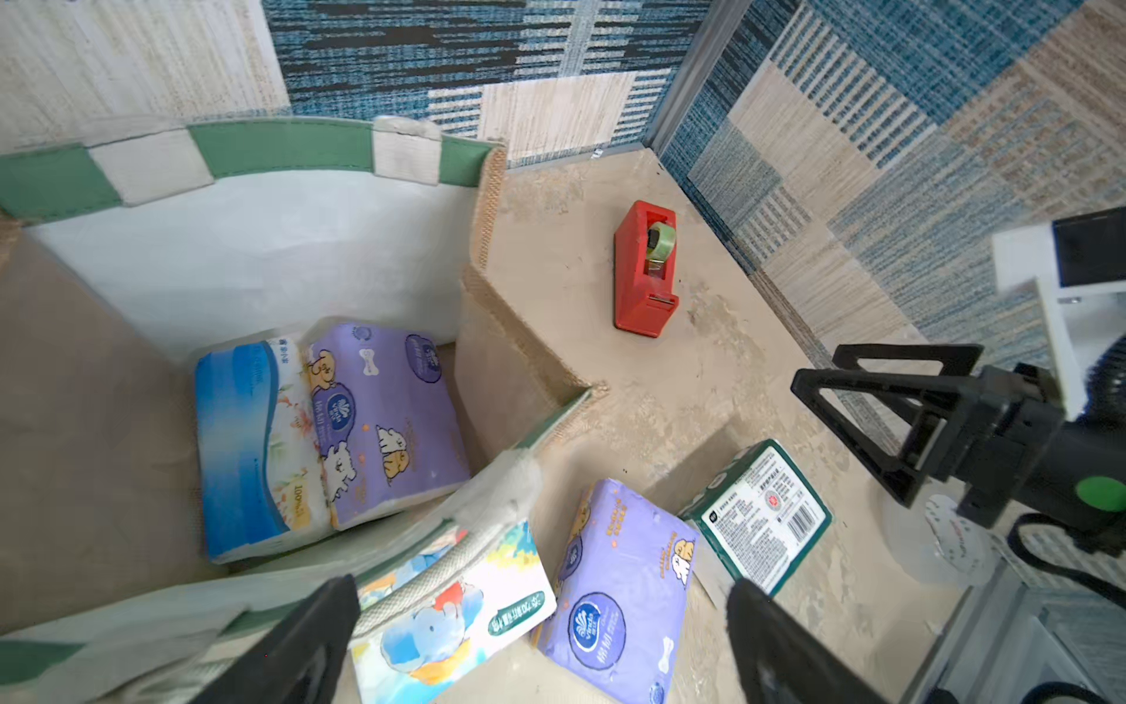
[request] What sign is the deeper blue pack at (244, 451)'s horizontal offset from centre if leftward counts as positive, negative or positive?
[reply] Positive
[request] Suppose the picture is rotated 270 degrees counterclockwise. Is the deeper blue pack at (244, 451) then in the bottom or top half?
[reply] Top
